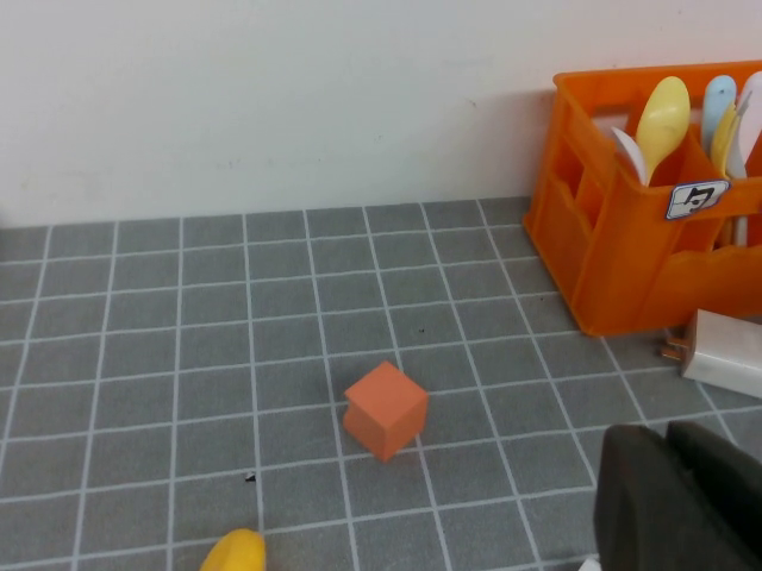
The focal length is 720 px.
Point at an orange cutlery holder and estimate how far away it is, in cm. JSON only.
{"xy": [631, 268], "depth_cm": 47.4}
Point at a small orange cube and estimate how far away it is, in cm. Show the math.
Location: (385, 416)
Edges: (356, 438), (412, 382)
Span in pixels = √((412 - 356)² + (438 - 382)²) = 79 px
Actual span ≈ 5.0 cm
Depth = focal length × actual span / span in pixels = 720 × 5.0 / 79 = 45.6 cm
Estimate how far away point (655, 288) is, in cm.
49.0
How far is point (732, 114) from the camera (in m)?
0.47
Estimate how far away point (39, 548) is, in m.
0.39
